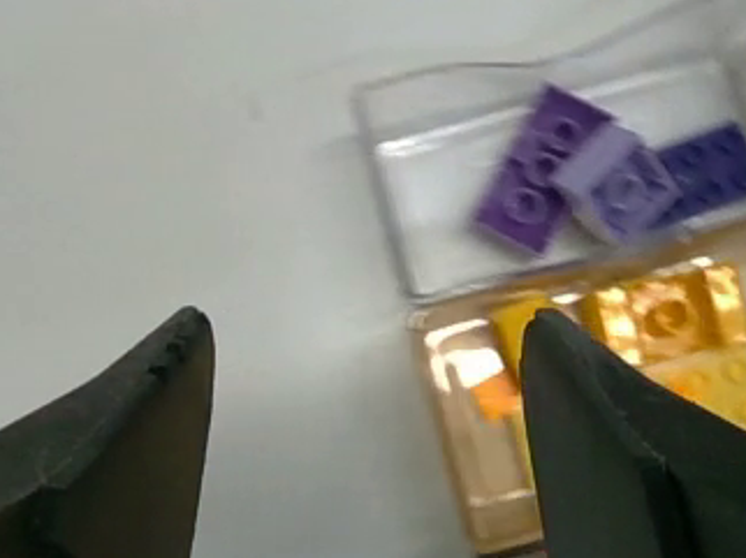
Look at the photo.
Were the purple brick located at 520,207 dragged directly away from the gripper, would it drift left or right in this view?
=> right
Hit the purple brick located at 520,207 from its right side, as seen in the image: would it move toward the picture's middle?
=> yes
